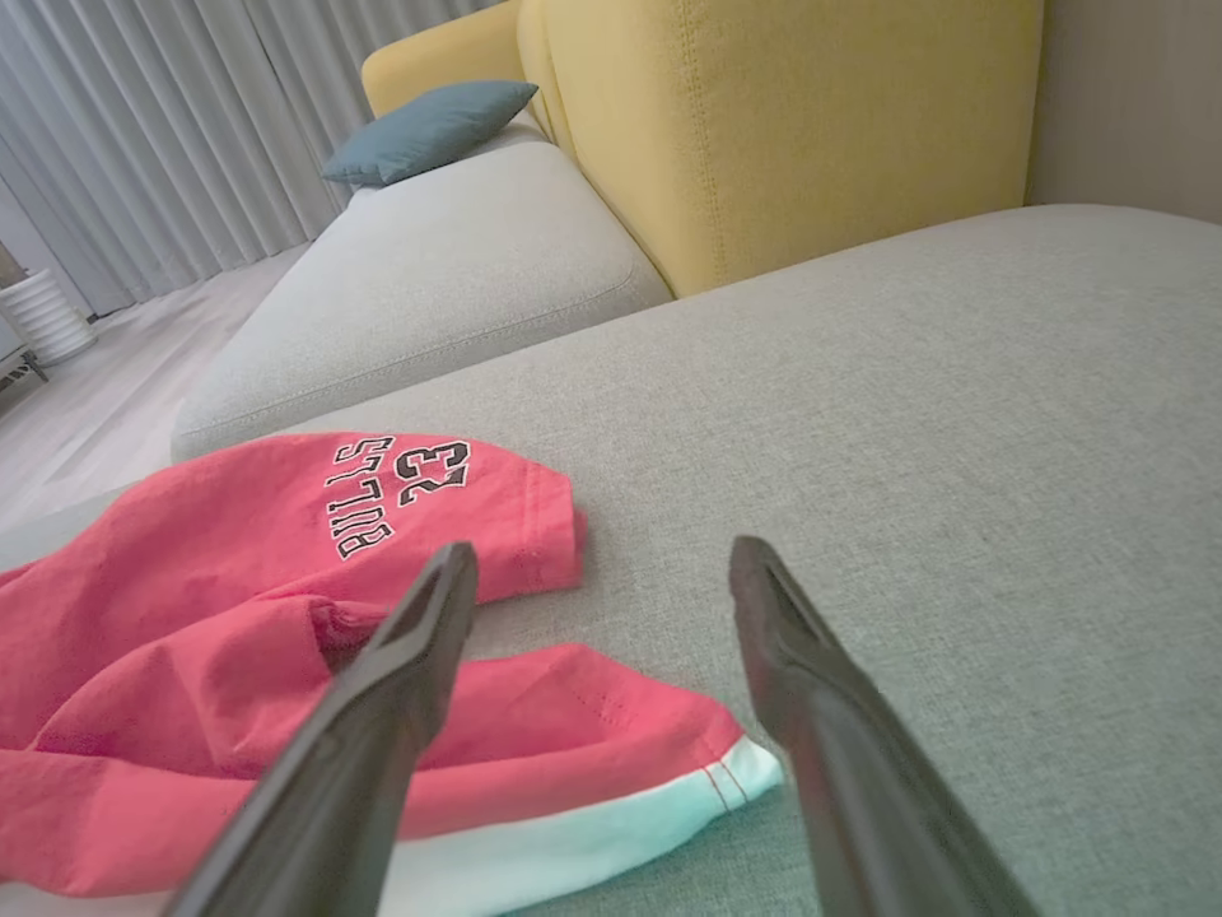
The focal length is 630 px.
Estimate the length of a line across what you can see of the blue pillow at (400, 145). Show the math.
Physical size ≈ 57.0 cm
Endpoints: (333, 180), (527, 82)
Size in the image = sqrt((527 - 333)^2 + (180 - 82)^2) = 217 px
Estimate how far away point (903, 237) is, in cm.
44.8
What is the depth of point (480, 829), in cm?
16.7
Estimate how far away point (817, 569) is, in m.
0.211
